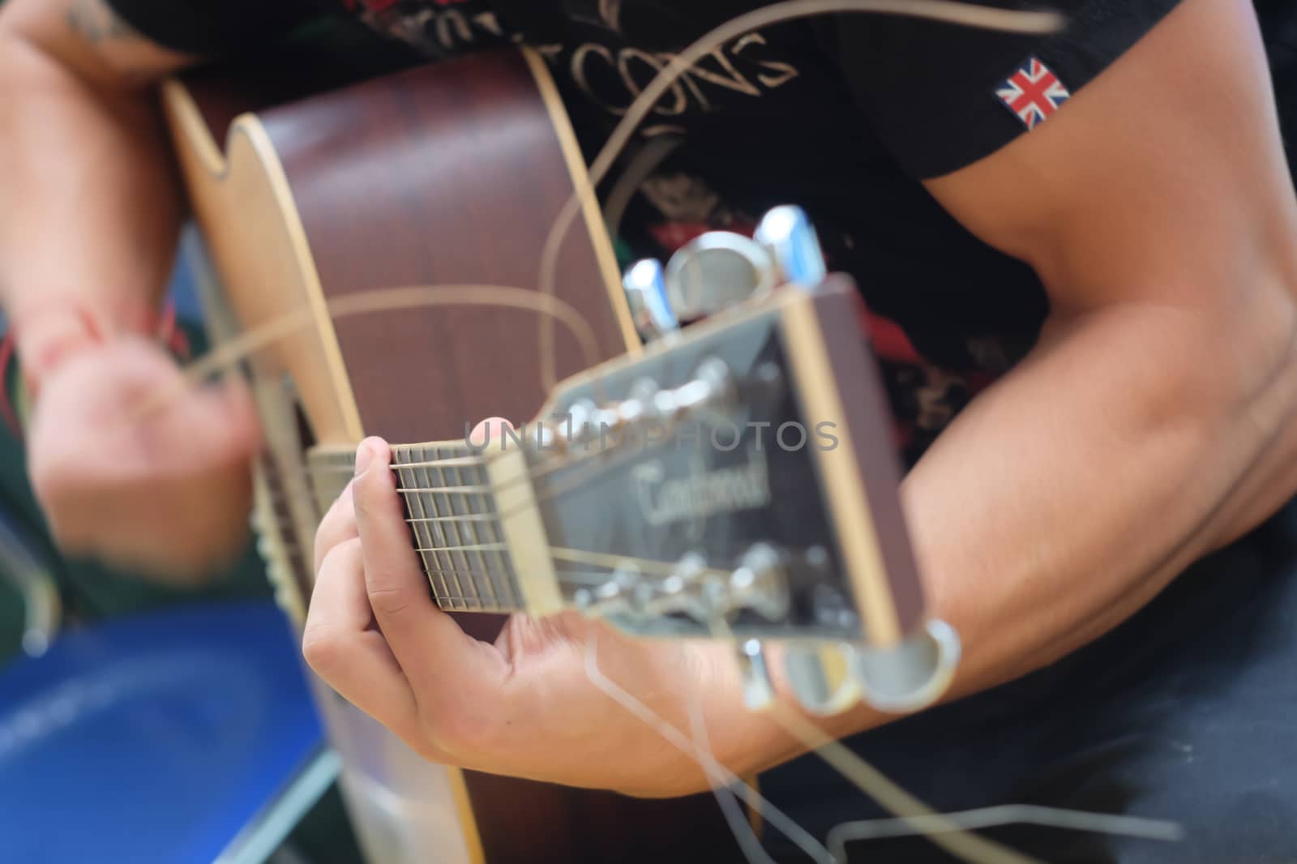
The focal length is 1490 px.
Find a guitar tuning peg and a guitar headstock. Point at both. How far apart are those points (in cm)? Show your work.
Guitar tuning peg: at (908, 669), depth ≈ 31.4 cm
Guitar headstock: at (743, 485), depth ≈ 32.5 cm
Gap across the image ≈ 5.1 cm
Depth gap = 32.5 - 31.4 = 1.1 cm
Distance = √(gap across the image² + depth gap²) = √(5.1² + 1.1²) = 5.2 cm
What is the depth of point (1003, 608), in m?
0.458
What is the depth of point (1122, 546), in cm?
46.4
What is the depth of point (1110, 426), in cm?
45.4
